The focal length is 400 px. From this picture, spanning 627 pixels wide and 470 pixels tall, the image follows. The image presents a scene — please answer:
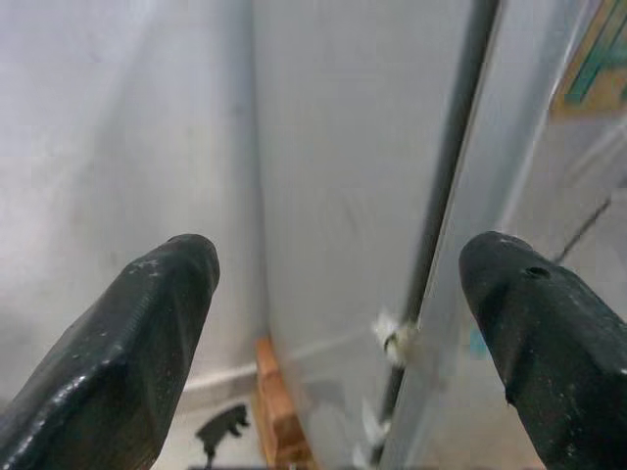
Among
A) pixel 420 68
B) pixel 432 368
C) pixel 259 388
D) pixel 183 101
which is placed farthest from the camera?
pixel 259 388

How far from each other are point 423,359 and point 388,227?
96 mm

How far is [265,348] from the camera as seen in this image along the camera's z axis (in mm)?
825

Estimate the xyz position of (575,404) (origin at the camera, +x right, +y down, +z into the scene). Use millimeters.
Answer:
(40, 26, 61)

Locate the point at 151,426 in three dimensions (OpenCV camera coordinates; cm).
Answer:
(-2.8, 3.2, 6.5)

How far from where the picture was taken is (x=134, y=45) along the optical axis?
507mm

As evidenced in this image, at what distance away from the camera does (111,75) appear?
1.689ft

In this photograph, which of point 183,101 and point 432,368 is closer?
point 432,368

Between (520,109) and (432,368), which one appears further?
(432,368)

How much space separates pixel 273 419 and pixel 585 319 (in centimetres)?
76.0

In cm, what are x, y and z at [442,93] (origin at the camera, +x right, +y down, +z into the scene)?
(6.7, -7.7, 20.9)

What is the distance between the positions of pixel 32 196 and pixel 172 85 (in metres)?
0.256

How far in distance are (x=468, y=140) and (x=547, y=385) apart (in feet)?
0.512

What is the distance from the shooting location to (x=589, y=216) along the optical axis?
192 millimetres

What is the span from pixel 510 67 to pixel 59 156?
22.89 inches

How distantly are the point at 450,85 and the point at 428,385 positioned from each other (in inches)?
7.82

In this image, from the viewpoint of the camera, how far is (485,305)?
0.087 meters

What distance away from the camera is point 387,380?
0.334 metres

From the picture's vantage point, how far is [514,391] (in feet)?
0.257

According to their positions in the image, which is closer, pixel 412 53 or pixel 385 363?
pixel 412 53

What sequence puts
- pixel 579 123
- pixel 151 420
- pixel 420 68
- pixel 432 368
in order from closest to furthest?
pixel 151 420, pixel 579 123, pixel 420 68, pixel 432 368

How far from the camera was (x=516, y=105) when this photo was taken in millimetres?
170

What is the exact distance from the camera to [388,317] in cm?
30.8
